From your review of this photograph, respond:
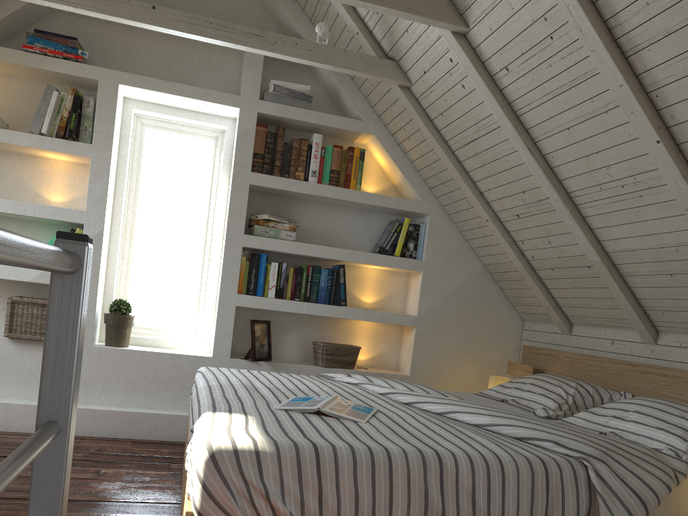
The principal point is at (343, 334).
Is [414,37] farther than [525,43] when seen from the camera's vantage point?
Yes

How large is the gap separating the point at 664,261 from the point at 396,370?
1749 millimetres

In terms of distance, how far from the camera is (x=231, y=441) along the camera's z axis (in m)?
1.38

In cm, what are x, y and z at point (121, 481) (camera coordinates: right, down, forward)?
(-89, 58, 236)

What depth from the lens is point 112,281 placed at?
320cm

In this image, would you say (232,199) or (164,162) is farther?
(164,162)

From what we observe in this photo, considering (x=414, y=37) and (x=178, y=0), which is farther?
(x=178, y=0)

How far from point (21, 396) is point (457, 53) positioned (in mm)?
2564

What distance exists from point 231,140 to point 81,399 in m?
1.61

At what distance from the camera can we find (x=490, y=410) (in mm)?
1979

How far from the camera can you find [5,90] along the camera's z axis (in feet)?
9.89

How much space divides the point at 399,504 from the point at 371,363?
7.06 feet

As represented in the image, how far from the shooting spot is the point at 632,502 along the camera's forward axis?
154 cm

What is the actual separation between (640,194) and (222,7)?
2449 mm

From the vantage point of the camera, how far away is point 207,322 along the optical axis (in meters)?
3.34

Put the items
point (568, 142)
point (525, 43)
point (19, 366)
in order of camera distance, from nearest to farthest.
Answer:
point (525, 43)
point (568, 142)
point (19, 366)

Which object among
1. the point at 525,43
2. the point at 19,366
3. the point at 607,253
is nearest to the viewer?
the point at 525,43

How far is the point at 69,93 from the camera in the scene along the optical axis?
9.59 feet

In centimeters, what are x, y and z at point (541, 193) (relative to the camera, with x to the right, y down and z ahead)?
(85, -61, 255)

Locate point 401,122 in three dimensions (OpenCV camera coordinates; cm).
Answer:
(30, -112, 312)

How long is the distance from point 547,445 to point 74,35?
10.0 feet

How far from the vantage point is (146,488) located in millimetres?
2306

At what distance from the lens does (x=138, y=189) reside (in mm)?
3305
